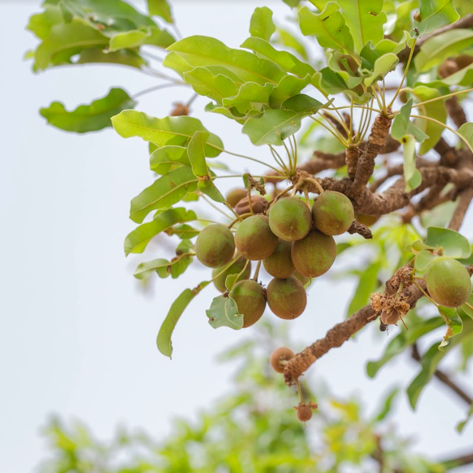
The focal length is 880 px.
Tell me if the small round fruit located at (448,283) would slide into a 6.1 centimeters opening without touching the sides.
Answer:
yes
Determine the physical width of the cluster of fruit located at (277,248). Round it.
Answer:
The span of the cluster of fruit located at (277,248) from edge to edge is 14 centimeters.
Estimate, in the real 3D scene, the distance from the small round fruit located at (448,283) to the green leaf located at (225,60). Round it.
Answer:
In the real scene, the small round fruit located at (448,283) and the green leaf located at (225,60) are separated by 28 centimeters, point to point.
